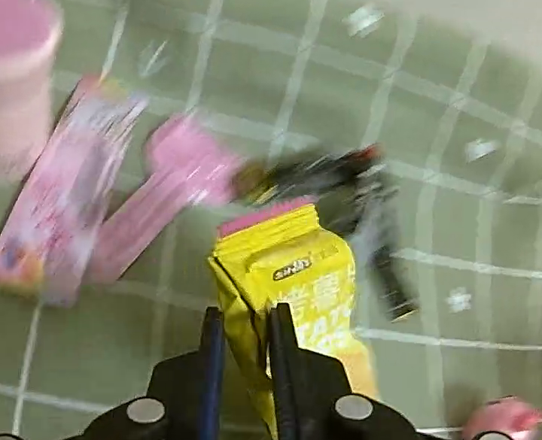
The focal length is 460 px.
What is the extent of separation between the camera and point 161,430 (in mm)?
73

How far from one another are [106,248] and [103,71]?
0.091 meters

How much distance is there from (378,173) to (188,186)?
95 millimetres

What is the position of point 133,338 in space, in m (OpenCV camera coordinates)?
(-0.050, 0.044, 0.161)

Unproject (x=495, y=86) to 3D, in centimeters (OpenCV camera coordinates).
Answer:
(12.9, -7.5, 23.6)

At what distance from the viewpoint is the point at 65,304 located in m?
0.154

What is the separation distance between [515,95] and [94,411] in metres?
0.265

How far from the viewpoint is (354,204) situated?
224 millimetres

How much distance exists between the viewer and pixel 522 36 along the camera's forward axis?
233 millimetres

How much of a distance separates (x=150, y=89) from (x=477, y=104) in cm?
17.8

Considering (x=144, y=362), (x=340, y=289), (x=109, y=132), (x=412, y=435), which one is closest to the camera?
(x=412, y=435)

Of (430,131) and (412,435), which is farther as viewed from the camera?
(430,131)

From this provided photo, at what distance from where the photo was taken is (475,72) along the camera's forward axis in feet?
0.758

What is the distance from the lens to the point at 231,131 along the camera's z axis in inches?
8.89

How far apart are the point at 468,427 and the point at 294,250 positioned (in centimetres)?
15.6

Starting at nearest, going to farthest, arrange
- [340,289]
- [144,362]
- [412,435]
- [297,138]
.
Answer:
[412,435] → [340,289] → [144,362] → [297,138]

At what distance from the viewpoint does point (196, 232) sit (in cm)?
19.5

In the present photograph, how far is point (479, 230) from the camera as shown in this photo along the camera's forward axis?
26.6 centimetres

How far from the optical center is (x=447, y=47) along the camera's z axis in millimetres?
222

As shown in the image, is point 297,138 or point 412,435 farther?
point 297,138

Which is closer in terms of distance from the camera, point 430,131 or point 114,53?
point 114,53

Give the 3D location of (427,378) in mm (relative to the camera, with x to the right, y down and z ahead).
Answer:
(80, 80, 215)

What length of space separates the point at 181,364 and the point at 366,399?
0.039 metres
